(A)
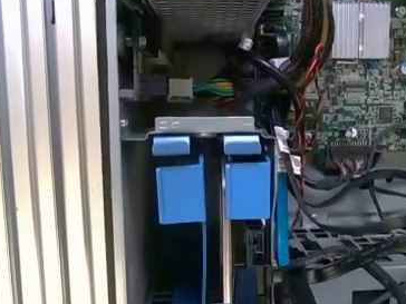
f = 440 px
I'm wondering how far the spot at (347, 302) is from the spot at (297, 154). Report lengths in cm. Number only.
12

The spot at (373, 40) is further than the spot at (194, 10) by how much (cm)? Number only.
11

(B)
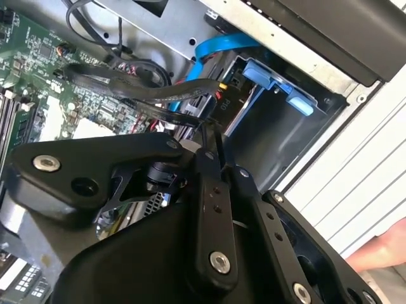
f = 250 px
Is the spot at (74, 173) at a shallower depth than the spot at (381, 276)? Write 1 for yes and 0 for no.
1

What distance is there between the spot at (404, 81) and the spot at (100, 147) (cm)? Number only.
35

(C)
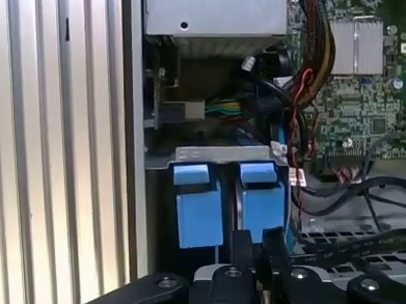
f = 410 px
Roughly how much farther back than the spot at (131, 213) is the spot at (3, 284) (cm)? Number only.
17

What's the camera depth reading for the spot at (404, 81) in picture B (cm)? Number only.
29

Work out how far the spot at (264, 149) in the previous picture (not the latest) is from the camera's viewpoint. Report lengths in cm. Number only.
22

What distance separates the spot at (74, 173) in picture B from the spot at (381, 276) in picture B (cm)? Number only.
82

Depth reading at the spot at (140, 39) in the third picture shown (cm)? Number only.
17

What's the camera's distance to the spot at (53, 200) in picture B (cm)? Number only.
6

